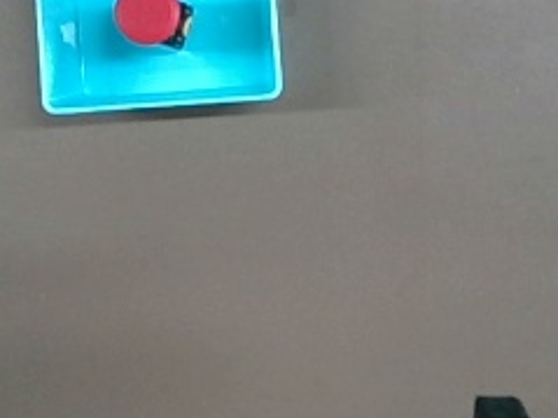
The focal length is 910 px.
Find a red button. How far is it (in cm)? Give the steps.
Location: (150, 12)
Edges: (115, 11), (180, 11)
Apparent size = 180 - 115 = 65 px
True size: about 3.9 cm
Distance = focal length * true size / apparent size = 910 * 3.9 / 65 = 54.6 cm
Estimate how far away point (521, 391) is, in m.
0.606
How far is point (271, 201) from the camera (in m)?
0.611
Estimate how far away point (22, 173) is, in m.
0.615
